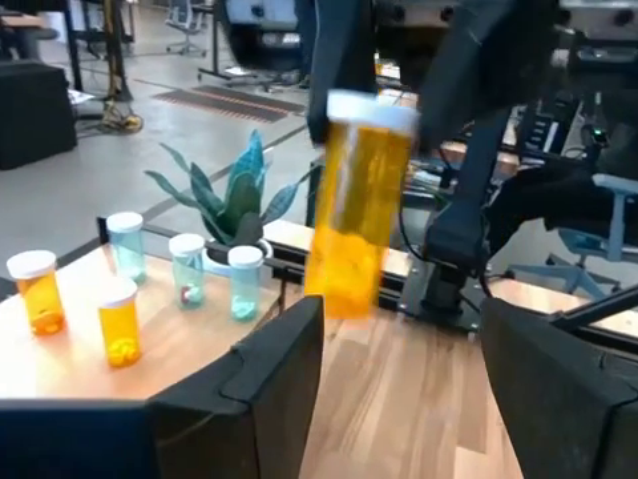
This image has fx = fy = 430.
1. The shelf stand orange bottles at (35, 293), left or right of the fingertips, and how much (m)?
0.256 meters to the left.
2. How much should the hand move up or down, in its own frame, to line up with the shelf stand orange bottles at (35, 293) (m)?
0.085 meters down.
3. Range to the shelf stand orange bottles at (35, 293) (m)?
Approx. 0.311 meters.
